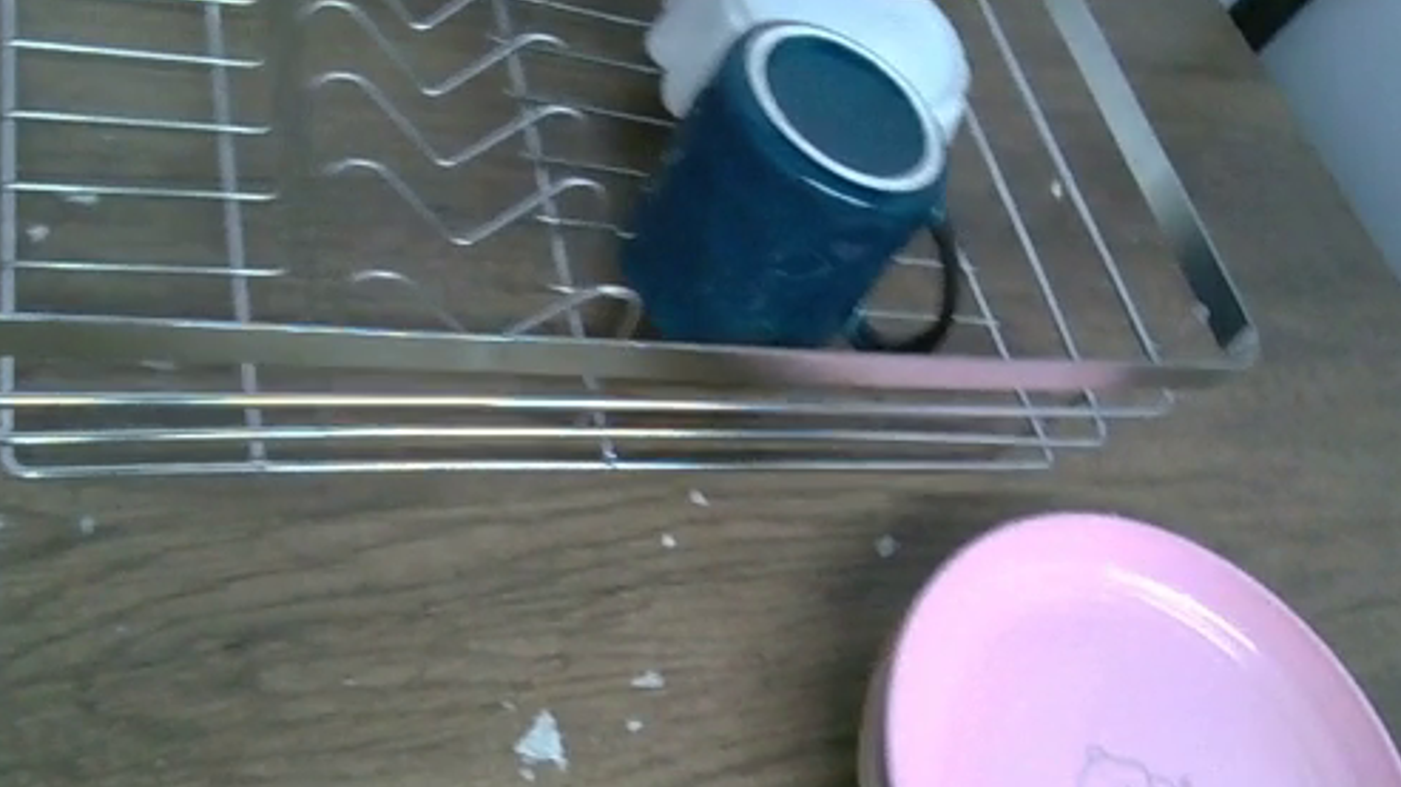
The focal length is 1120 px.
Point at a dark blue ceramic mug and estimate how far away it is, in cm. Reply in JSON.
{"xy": [805, 166], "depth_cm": 32.9}
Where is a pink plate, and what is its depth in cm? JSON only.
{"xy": [1109, 711], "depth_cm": 38.5}
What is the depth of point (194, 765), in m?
0.298
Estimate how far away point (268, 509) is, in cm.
33.9
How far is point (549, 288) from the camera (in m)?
0.420
